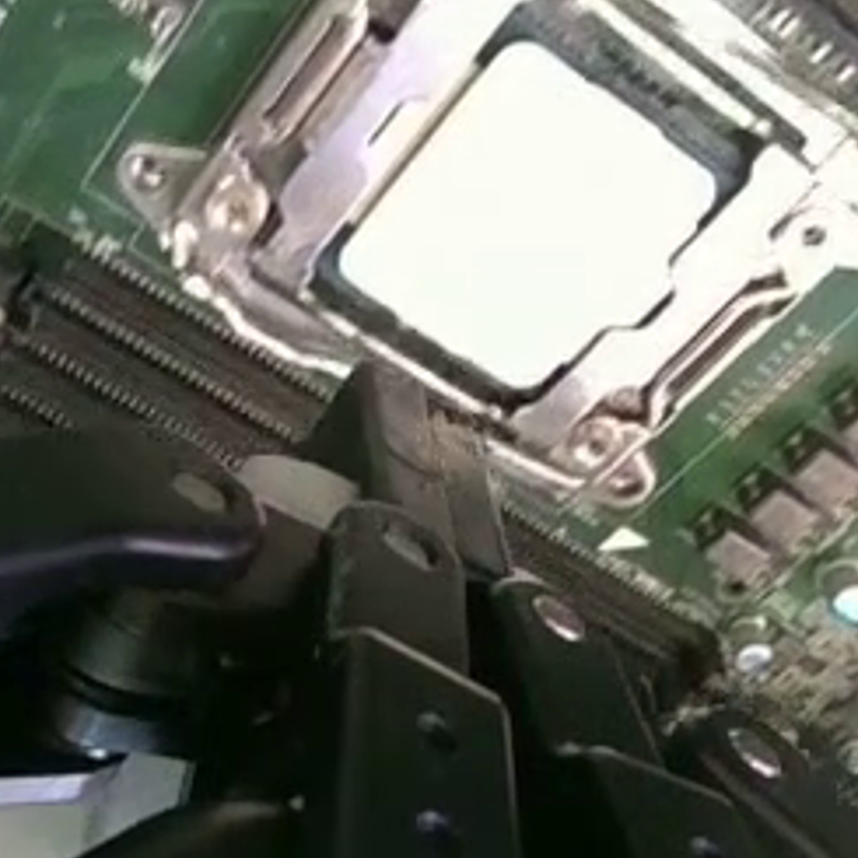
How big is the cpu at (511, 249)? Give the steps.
True span ≈ 4.4 cm
Opposite edges: (441, 350), (618, 98)
Span in pixels = √((618 - 441)² + (350 - 98)²) = 308 px
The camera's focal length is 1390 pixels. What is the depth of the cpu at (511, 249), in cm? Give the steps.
Distance from the camera = focal length · true span / span in pixels = 1390 · 4.4 / 308 = 19.9 cm
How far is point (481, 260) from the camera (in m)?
0.201
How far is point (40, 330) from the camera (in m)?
0.216
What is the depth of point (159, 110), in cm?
19.9
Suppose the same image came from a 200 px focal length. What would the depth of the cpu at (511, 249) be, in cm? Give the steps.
Distance from the camera = focal length · true span / span in pixels = 200 · 4.4 / 308 = 2.9 cm
